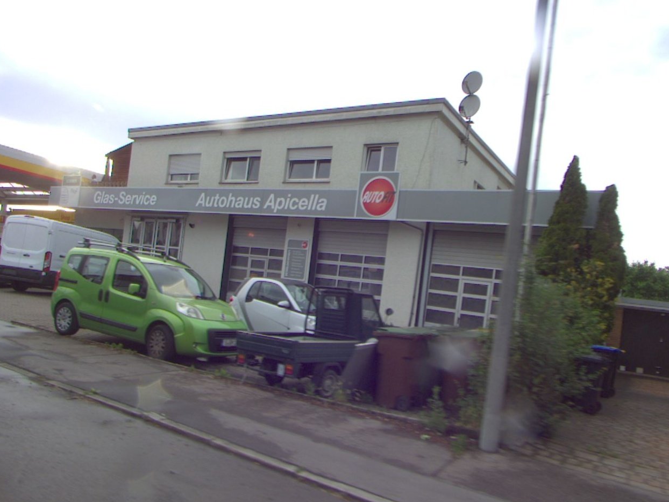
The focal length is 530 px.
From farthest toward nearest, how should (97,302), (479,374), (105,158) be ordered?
(105,158) → (97,302) → (479,374)

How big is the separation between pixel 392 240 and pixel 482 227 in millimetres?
2883

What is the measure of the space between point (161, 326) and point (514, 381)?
19.0 feet

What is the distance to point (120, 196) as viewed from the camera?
2353 cm

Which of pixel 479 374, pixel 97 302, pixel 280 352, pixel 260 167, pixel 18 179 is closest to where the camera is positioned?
pixel 479 374

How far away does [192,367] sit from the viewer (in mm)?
8689

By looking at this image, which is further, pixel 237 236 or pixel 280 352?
pixel 237 236

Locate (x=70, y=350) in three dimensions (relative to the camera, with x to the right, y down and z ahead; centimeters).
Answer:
(-434, 158, 863)

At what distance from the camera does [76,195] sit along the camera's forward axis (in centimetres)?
2519

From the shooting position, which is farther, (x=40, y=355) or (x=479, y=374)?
(x=40, y=355)

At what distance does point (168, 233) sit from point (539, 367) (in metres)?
19.2

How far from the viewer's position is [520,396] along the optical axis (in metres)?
6.29

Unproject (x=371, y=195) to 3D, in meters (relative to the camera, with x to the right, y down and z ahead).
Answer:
(1.19, -1.70, 17.09)

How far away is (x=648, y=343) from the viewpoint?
1804 centimetres

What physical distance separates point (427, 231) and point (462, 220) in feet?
5.13

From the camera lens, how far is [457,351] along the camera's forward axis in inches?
291

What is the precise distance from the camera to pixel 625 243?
1302cm

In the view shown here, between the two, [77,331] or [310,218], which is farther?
[310,218]

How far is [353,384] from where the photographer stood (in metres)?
7.28

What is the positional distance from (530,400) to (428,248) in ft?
36.1

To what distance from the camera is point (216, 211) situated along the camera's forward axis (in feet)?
67.1

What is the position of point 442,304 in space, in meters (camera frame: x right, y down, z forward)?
(3.72, 1.80, 18.24)

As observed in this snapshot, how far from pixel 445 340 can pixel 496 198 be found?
857 cm
